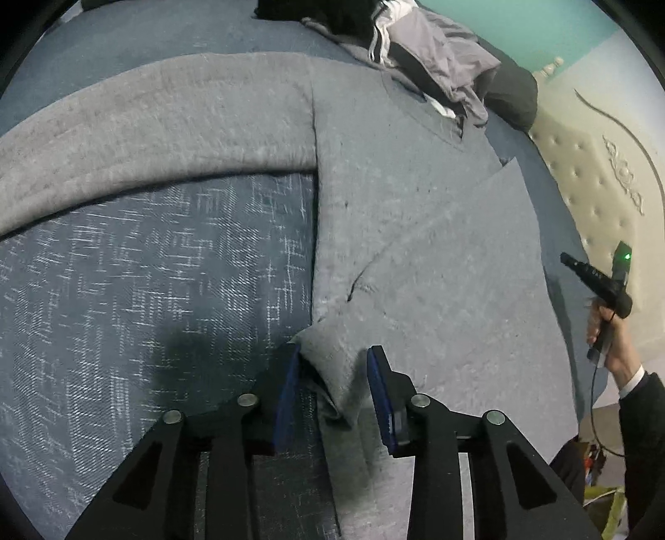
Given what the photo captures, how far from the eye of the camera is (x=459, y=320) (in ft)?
0.634

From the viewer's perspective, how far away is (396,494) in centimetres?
12.2

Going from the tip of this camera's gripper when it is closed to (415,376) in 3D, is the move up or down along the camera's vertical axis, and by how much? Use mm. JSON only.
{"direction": "down", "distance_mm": 24}

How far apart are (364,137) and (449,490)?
0.239 m

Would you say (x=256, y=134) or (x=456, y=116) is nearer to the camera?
(x=256, y=134)

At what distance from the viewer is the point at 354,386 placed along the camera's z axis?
0.125m

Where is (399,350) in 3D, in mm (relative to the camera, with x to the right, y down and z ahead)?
(42, 40, 153)

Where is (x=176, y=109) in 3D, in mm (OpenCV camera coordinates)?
(-111, -127, 126)

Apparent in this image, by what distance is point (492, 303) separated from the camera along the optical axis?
23.0 cm

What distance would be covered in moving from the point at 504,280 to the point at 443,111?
33.3cm

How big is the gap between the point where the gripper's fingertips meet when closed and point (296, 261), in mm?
56

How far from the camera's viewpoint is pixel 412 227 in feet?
0.632

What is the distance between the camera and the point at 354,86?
240 mm

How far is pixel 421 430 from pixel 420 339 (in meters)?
0.107

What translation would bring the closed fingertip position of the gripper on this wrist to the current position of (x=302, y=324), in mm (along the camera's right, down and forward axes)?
(-16, -14, 9)

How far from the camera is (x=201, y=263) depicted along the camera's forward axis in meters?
0.124

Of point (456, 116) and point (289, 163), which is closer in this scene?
point (289, 163)

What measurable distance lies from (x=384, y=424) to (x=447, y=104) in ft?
1.722

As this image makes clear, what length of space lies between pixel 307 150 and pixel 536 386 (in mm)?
386

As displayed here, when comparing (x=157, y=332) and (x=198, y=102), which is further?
(x=198, y=102)

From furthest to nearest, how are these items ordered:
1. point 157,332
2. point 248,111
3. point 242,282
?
1. point 248,111
2. point 242,282
3. point 157,332

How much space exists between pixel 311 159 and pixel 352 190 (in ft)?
0.121

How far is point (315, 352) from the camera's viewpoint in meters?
0.124

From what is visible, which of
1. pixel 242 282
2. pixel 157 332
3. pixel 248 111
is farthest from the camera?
pixel 248 111

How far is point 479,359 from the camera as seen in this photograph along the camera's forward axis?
19.8cm

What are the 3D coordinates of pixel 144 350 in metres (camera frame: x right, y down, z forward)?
(-0.091, 0.031, 0.098)

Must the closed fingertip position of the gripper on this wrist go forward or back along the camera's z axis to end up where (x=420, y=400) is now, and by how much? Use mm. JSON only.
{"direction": "back", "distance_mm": 57}
